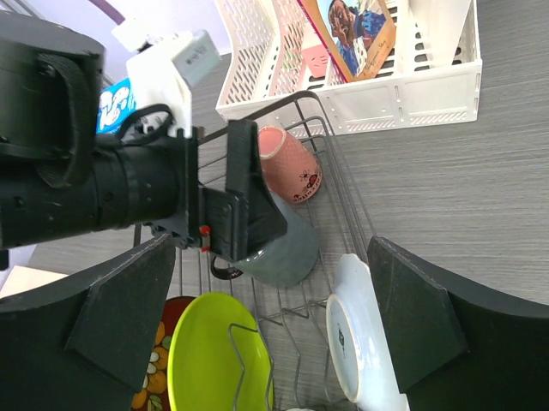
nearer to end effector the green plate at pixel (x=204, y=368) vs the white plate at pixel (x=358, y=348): The white plate.
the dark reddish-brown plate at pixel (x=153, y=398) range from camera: 0.271 m.
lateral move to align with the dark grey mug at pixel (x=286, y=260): 0.013 m to the right.
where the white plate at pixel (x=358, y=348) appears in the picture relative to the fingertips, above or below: Below.
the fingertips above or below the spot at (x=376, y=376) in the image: Above.
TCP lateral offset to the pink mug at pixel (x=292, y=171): 0.021 m to the right.
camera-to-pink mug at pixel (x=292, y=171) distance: 0.376 m.
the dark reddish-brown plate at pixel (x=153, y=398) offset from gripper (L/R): 0.097 m to the left.
